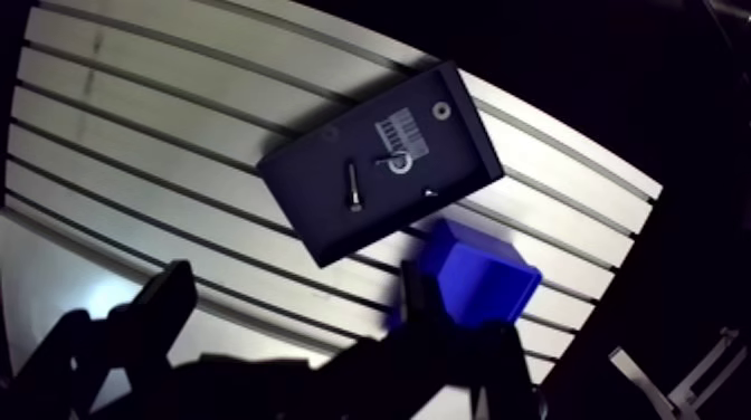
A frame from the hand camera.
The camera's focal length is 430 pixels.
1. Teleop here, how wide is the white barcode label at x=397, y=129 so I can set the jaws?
3.5 cm
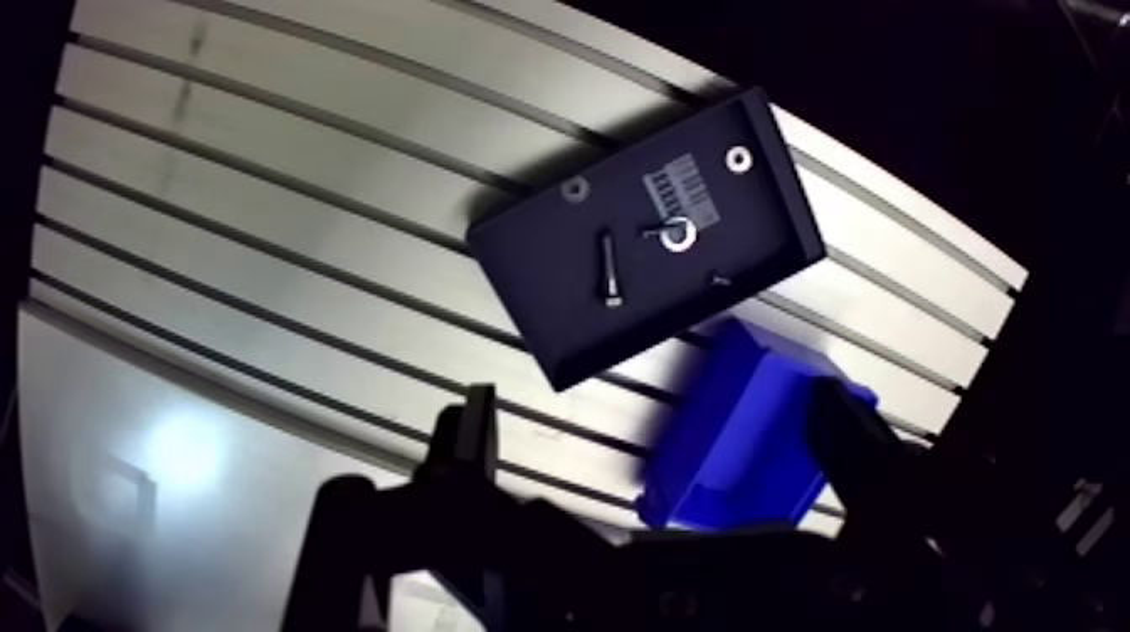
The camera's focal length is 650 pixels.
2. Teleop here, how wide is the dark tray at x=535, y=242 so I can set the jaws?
12.4 cm
